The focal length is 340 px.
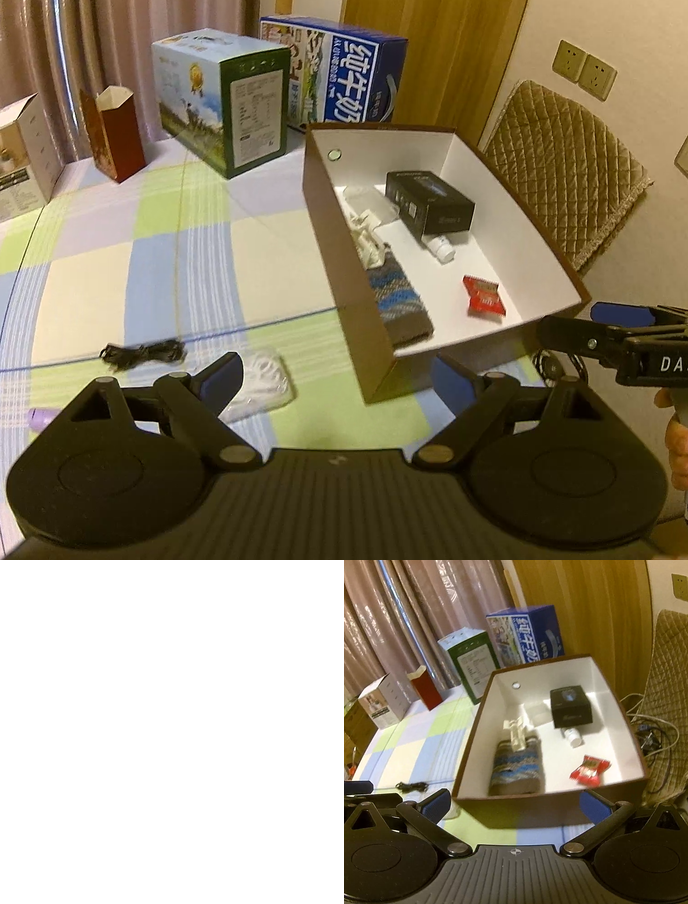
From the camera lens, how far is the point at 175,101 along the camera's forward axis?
0.488m

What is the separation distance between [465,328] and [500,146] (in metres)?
0.611

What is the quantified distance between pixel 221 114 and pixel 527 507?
50.1 centimetres

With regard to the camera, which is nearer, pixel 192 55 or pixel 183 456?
pixel 183 456

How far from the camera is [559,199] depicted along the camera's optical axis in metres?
0.648

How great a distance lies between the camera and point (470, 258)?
1.522 feet

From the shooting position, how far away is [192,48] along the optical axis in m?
0.396

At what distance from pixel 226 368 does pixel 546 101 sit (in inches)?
33.33

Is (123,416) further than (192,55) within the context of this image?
No

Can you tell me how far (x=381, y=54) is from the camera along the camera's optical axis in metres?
0.427

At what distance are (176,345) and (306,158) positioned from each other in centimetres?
29.1

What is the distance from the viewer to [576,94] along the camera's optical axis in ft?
1.845

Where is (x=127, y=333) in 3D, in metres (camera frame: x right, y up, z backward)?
(-0.245, -0.062, -0.324)

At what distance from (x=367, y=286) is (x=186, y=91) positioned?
448mm

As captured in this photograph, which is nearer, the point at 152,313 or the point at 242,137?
the point at 152,313

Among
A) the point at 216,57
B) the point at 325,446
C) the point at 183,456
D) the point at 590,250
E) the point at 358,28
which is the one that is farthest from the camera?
the point at 590,250

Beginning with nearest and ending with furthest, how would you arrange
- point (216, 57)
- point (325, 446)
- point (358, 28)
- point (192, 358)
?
1. point (325, 446)
2. point (192, 358)
3. point (216, 57)
4. point (358, 28)

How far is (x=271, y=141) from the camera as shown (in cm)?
52.1

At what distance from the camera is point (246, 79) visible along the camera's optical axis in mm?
398

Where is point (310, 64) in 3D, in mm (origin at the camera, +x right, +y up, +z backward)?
(-57, 374, -503)

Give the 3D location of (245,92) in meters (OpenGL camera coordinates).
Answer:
(-0.140, 0.266, -0.414)

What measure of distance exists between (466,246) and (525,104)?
1.621ft

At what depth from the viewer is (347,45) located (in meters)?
0.440
